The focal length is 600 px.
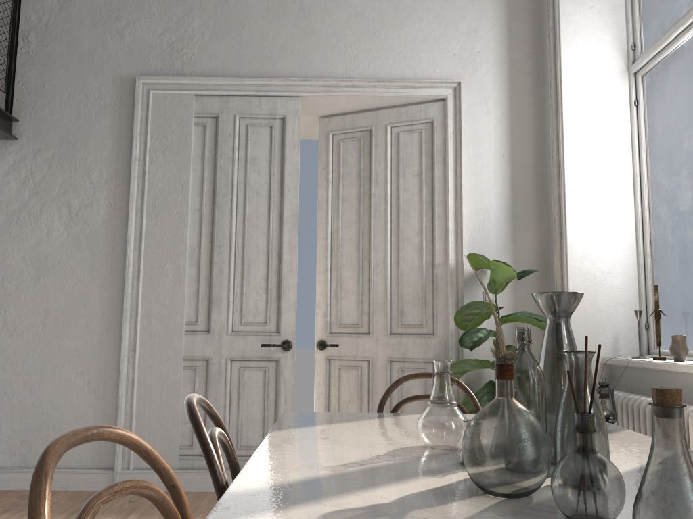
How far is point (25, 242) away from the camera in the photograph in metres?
4.28

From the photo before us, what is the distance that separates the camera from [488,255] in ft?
14.1

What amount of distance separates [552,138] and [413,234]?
3.83 ft

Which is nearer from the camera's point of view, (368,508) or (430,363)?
(368,508)

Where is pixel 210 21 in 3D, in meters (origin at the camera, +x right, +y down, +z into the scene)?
(-1.01, -1.82, 4.49)

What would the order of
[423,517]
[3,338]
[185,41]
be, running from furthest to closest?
1. [185,41]
2. [3,338]
3. [423,517]

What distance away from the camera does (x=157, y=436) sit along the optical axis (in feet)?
13.5

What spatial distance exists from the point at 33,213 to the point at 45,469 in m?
4.05

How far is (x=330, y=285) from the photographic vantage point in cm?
465

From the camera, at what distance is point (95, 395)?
415cm

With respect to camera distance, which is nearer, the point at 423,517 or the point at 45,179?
the point at 423,517

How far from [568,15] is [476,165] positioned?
1.18 metres

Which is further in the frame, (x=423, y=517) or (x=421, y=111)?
(x=421, y=111)

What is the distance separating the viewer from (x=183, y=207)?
14.2 ft

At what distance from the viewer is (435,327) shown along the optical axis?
168 inches

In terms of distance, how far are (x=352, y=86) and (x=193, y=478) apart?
2992 millimetres

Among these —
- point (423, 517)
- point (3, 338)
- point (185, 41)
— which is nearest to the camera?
point (423, 517)

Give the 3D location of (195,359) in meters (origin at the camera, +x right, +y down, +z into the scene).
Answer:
(-1.06, 0.67, 4.22)

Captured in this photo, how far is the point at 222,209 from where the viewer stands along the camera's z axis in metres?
4.34

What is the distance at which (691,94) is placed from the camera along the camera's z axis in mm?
3425

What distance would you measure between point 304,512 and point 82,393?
369 cm

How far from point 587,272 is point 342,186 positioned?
1.92m

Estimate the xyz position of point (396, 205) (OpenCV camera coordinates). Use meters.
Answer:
(0.38, -0.45, 4.52)
